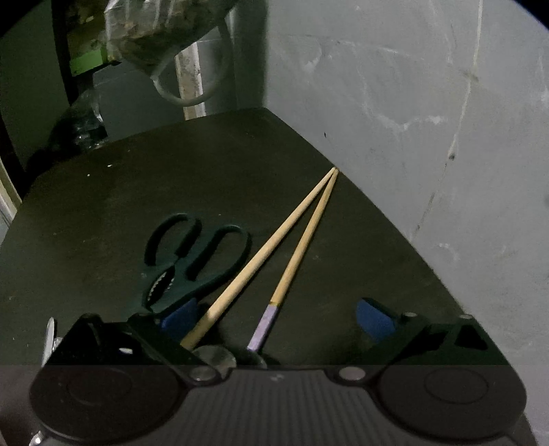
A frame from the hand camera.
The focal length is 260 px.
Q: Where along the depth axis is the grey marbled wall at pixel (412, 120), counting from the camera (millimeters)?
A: approx. 161 mm
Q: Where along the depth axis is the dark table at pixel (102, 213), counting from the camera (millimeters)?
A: approx. 229 mm
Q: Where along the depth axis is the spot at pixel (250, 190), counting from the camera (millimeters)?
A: approx. 244 mm
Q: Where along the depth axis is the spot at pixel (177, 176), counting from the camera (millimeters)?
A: approx. 267 mm
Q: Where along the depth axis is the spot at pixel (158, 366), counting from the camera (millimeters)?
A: approx. 58 mm
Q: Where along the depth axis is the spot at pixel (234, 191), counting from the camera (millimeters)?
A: approx. 244 mm
